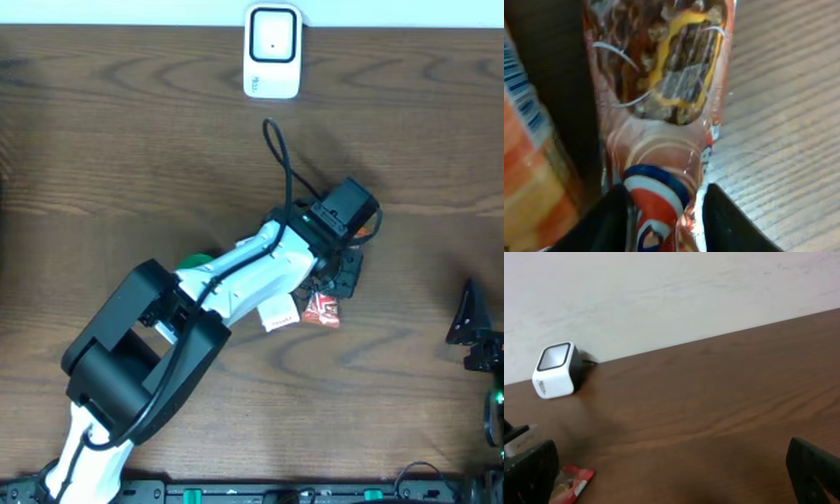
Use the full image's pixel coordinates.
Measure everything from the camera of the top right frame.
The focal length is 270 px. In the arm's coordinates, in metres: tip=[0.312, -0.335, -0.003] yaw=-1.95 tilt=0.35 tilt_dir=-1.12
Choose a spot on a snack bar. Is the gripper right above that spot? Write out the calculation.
Snack bar: at (669, 78)
Going straight down, the gripper lands at: (659, 198)
Gap right in the picture ~ -0.001 m
Gap up in the picture ~ 0.044 m
Picture right, in the arm's axes = (cos(yaw), sin(yaw)) = (cos(-1.95), sin(-1.95)) = (-0.370, -0.929)
Picture up, in the arm's axes = (-sin(yaw), cos(yaw)) = (0.929, -0.370)
Move = gap right * picture right + gap up * picture up = -0.001 * (-0.370, -0.929) + 0.044 * (0.929, -0.370) = (0.041, -0.015) m
New position = tip + move = (0.312, -0.335) + (0.041, -0.015) = (0.353, -0.350) m
Distance to move = sqrt(0.041**2 + (-0.015)**2) = 0.044 m
Lined up (within 0.02 m)? 0.044 >= 0.02, so no
